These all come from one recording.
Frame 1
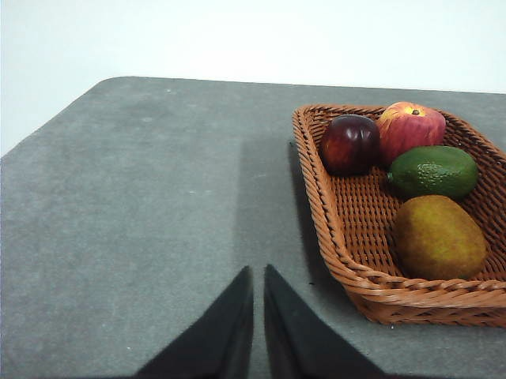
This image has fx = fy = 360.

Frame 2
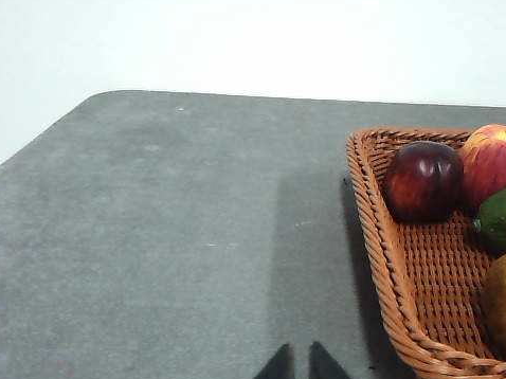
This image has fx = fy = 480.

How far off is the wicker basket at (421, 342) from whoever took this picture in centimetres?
About 20.6 centimetres.

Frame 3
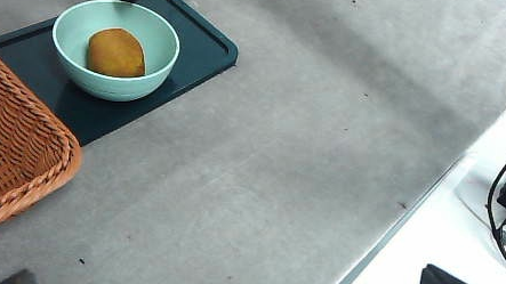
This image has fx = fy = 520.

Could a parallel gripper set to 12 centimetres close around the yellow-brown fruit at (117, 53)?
Yep.

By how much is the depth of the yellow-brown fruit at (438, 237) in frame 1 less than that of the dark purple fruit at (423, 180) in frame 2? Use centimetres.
11.7 centimetres.

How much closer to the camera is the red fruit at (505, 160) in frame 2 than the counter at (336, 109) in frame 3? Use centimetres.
23.8 centimetres.

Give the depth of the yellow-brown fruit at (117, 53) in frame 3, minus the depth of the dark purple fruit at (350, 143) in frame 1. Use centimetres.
14.7 centimetres.

